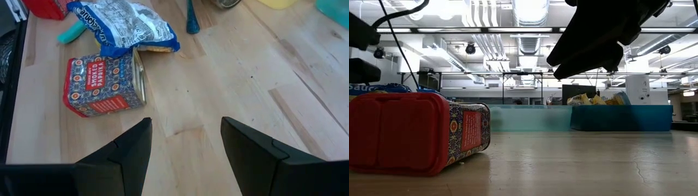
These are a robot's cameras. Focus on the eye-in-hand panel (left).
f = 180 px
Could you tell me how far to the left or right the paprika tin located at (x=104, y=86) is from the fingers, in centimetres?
8.5 centimetres to the left

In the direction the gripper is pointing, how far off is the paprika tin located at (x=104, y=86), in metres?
roughly 0.084 metres

